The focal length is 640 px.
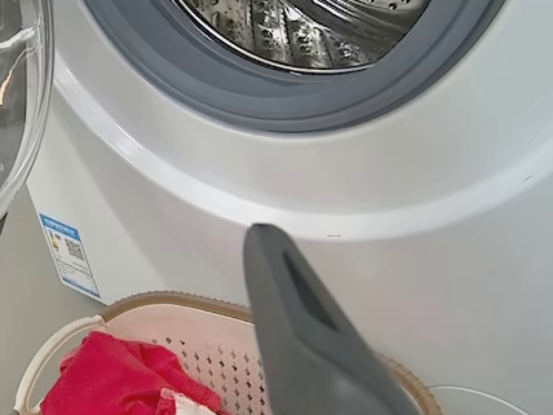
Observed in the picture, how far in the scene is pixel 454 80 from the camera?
15.14 inches

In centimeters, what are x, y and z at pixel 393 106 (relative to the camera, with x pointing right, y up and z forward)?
(6.6, 6.0, 40.8)

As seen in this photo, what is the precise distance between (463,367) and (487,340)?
3.5cm

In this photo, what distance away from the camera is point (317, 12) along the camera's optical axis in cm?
73.8

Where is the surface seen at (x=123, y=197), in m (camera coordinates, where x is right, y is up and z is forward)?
(-0.138, 0.008, 0.567)

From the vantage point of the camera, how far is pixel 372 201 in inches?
17.82

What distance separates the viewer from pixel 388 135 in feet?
1.386

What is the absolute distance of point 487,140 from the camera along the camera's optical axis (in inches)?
15.39

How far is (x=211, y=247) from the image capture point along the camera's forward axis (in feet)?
1.773

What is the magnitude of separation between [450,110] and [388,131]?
0.040 metres

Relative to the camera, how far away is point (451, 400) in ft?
1.636

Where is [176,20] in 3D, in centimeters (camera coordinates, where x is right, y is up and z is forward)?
(-8.3, 15.7, 52.8)

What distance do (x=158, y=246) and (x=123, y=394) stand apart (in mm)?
148

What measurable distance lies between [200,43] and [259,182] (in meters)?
0.132

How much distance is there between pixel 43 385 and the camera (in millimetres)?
500

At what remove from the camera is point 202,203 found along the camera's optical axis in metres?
0.519

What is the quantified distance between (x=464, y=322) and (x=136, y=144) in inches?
10.99
